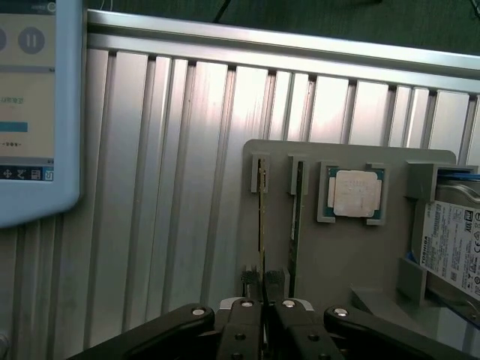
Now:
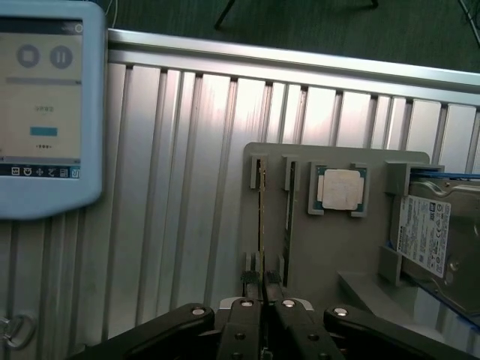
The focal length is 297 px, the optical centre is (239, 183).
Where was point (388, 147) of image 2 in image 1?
[408, 145]
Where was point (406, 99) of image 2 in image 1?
[429, 90]
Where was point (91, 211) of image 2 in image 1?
[70, 219]
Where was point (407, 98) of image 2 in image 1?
[430, 89]
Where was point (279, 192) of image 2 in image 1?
[284, 196]
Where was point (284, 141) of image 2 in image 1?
[289, 138]
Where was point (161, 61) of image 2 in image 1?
[149, 47]
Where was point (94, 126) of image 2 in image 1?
[70, 120]
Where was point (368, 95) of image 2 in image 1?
[386, 86]
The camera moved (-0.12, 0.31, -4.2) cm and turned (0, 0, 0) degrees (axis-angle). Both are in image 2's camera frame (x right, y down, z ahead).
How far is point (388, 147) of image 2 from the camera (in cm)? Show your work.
In image 1: (408, 145)
Lens distortion: small
Without the rotation = (408, 145) rotated by (0, 0, 0) degrees = (408, 145)
Shift in x = 408 - 388 = 20 px
Pixels from centre = 408 - 239 = 169 px
Depth = (focal length × move right - pixels from centre × move ahead) / shift = (297 × (-0.12) - 169 × (-4.2)) / 20 = (-35.64 - (-709.8)) / 20 = 674.16 / 20 = 33.7 cm
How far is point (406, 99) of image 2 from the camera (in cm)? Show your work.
In image 1: (429, 90)
Lens distortion: small
Without the rotation = (429, 90) rotated by (0, 0, 0) degrees = (429, 90)
Shift in x = 429 - 406 = 23 px
Pixels from centre = 429 - 239 = 190 px
Depth = (focal length × move right - pixels from centre × move ahead) / shift = (297 × (-0.12) - 190 × (-4.2)) / 23 = (-35.64 - (-798)) / 23 = 762.36 / 23 = 33.1 cm
